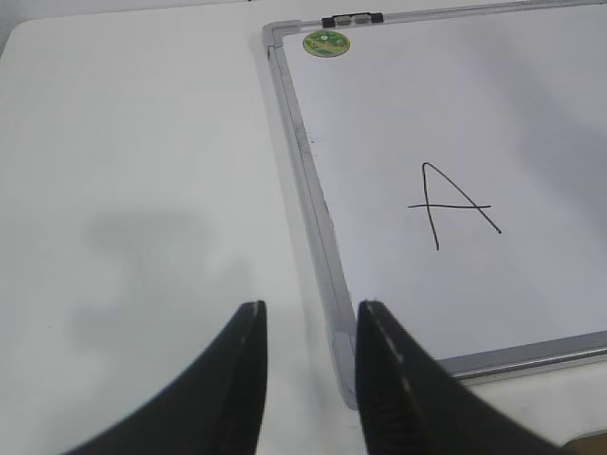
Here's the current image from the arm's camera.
[INFO] distance the white table at column 141, row 189 to pixel column 112, row 255: 72mm.
[INFO] lens-to-pixel column 82, row 48 distance: 560mm.
[INFO] the white table at column 141, row 189 z-depth: 425mm.
[INFO] closest to lens, pixel column 525, row 30 or pixel column 297, row 400: Pixel column 297, row 400.
